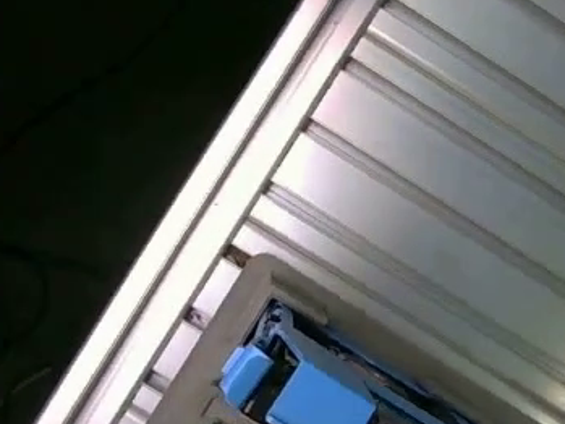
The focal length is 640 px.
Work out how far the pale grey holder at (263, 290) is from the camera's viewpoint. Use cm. It's roughly 33.1 cm from the lens.
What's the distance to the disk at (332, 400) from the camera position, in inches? Estimated at 7.3 in.
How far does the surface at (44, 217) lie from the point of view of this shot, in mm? Looks like 1175 mm.
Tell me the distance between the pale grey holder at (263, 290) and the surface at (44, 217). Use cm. That's roughly 94.2 cm.
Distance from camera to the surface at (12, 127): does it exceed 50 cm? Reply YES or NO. YES.
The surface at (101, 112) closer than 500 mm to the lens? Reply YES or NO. NO.
